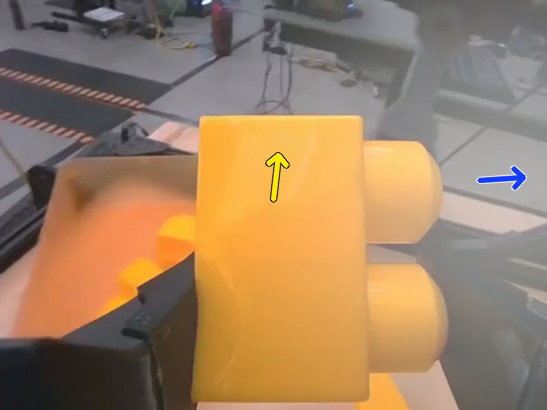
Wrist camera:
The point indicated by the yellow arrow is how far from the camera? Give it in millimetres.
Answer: around 86mm
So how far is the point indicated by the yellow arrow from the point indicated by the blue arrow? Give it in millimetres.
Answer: around 2842mm
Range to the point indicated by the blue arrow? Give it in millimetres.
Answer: around 2387mm
